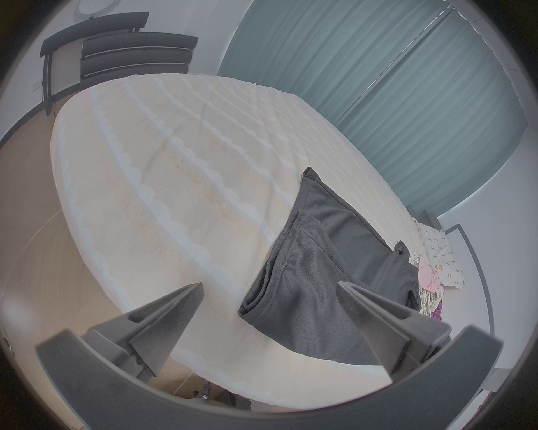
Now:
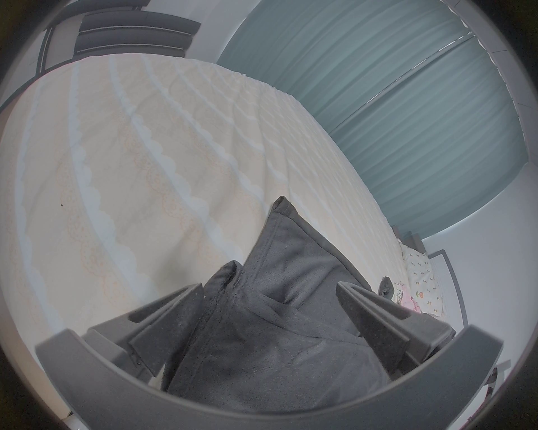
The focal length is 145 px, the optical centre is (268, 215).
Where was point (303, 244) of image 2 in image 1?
[326, 198]
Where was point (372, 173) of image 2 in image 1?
[380, 157]
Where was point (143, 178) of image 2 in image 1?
[228, 156]
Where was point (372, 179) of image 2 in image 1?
[380, 163]
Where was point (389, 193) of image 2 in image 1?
[399, 174]
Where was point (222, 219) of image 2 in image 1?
[277, 179]
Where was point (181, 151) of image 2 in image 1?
[242, 142]
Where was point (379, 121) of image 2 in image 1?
[379, 106]
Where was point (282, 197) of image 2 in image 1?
[308, 167]
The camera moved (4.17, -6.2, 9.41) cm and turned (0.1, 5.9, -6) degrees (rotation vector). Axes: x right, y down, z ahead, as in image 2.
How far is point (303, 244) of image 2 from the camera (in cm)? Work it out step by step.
Match in image 1: (326, 198)
Lens distortion: small
Corrected for the turn = (326, 198) rotated by (-0.1, -5.9, 6) degrees = (311, 204)
Shift in y = 204 - 244 = -40 px
Pixels from centre = 204 - 215 = -11 px
Depth = (focal length * move down - pixels from centre * move ahead) / shift = (145 * (-6.2) - (-11) * 9.41) / (-40) = (-899 - (-103.51)) / (-40) = -795.49 / (-40) = 19.9 cm
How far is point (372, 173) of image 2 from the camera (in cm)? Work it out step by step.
Match in image 1: (380, 157)
Lens distortion: too large to triangulate
Depth by eye ~ 124.2 cm
